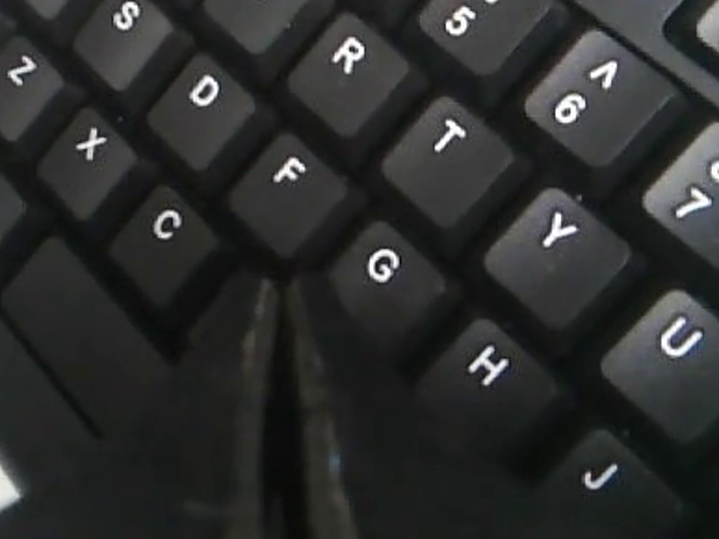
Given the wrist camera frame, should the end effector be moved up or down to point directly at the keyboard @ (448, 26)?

up

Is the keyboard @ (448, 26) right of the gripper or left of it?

right

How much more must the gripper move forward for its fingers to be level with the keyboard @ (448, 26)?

around 0.025 metres

